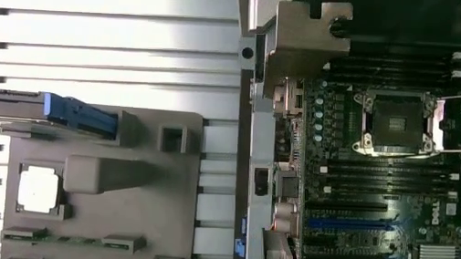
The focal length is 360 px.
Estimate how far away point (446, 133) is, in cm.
41.0
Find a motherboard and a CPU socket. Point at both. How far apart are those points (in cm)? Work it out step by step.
Motherboard: at (405, 159), depth ~ 40.9 cm
CPU socket: at (397, 118), depth ~ 40.8 cm
Difference across the image ~ 4.8 cm
Depth difference = 40.9 - 40.8 = 0.1 cm
Total distance = sqrt(difference across the image**2 + depth difference**2) = sqrt(4.8**2 + 0.1**2) = 4.8 cm
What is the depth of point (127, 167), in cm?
36.1
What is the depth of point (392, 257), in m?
0.409
